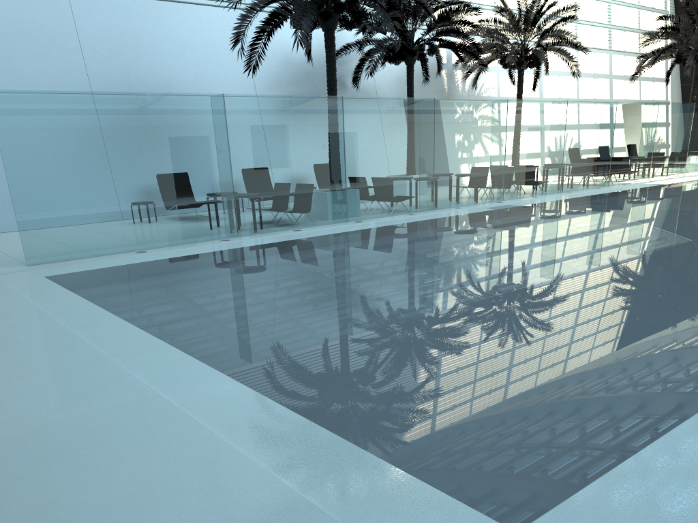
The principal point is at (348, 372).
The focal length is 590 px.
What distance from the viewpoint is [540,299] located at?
6540 millimetres

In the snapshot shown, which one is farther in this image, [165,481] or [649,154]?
[649,154]

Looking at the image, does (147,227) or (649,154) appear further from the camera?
(649,154)

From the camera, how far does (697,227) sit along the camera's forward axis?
1097 centimetres

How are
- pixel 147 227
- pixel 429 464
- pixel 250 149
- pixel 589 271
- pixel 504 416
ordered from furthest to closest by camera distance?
pixel 250 149 → pixel 147 227 → pixel 589 271 → pixel 504 416 → pixel 429 464

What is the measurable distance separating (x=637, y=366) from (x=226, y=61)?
17.3 m

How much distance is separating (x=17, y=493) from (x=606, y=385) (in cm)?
378

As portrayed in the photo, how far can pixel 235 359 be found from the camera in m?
5.09

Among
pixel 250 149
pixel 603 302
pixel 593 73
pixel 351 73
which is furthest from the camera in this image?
pixel 593 73

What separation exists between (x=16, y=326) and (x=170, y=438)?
3661 mm

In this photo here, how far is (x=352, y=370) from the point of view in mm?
4715

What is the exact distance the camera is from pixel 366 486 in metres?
3.08

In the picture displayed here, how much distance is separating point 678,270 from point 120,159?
29.3ft

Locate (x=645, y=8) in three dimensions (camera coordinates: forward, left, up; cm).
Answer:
(3229, -1613, 1977)

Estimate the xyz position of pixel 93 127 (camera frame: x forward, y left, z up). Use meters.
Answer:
(9.90, 4.25, 4.07)

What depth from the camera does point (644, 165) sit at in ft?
70.1

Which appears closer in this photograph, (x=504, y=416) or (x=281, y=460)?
(x=281, y=460)

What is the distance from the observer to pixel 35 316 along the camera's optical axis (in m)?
6.61

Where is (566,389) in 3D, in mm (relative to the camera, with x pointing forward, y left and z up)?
(4192, -1532, -121)

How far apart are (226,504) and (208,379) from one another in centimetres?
188

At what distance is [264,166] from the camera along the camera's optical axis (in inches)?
473

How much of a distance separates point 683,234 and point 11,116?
439 inches

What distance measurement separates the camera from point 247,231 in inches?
478
